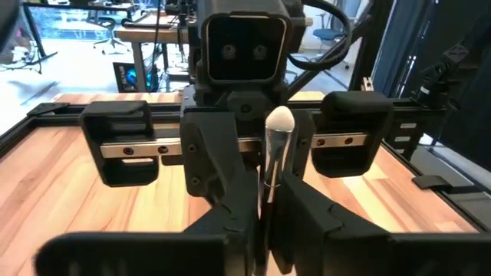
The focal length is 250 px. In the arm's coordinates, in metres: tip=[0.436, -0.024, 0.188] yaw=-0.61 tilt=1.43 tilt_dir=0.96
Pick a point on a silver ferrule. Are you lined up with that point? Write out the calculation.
Silver ferrule: at (278, 138)
Going straight down, the gripper lands: below the image
Error right in the image ≈ 0.000 m
Error up in the image ≈ -0.014 m (measured parallel to the ground, though from here the point appears above the landing spot)
Image right, in the arm's axes = (cos(yaw), sin(yaw)) = (cos(-0.61), sin(-0.61)) = (0.820, -0.573)
Image up, in the arm's axes = (-sin(yaw), cos(yaw)) = (0.573, 0.820)
Move = error right × image right + error up × image up = 0.000 × (0.820, -0.573) + (-0.014) × (0.573, 0.820) = (-0.008, -0.011) m
Goal = tip + move = (0.436, -0.024) + (-0.008, -0.011) = (0.428, -0.035) m
Distance to move = √((-0.008)² + (-0.011)²) = 0.014 m
Lined up (within 0.02 m)? 0.014 < 0.02, so yes
